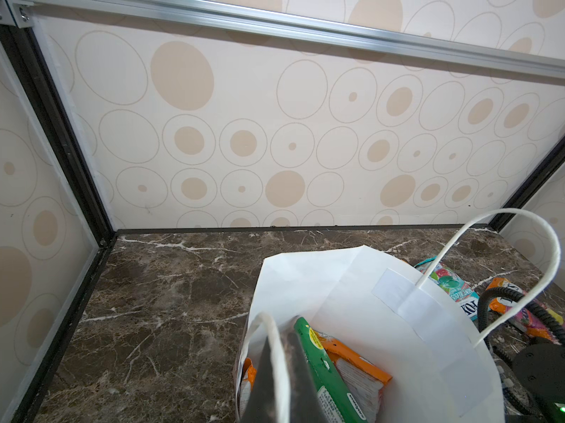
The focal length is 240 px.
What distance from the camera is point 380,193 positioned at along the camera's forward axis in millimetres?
682

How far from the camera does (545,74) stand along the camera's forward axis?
1.664 ft

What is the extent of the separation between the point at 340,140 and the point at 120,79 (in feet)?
1.461

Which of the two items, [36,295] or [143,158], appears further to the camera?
[143,158]

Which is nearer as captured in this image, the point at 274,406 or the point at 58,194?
the point at 274,406

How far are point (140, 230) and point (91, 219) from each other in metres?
0.098

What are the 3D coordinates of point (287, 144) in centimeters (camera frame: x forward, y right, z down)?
(54.0, 1.0, -14.3)

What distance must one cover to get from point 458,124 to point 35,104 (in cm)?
85.9

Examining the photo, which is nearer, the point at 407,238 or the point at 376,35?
the point at 376,35

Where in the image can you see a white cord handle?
(263, 317)

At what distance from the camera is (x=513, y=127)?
2.016ft

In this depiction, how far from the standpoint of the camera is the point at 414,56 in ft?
1.540

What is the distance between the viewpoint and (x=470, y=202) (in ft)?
2.514

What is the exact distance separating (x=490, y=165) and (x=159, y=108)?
2.851ft

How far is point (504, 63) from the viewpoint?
1.561ft

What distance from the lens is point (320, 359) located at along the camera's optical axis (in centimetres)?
27.3

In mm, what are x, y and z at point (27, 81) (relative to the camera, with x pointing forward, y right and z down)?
(359, -391, -187)

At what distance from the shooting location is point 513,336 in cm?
49.8
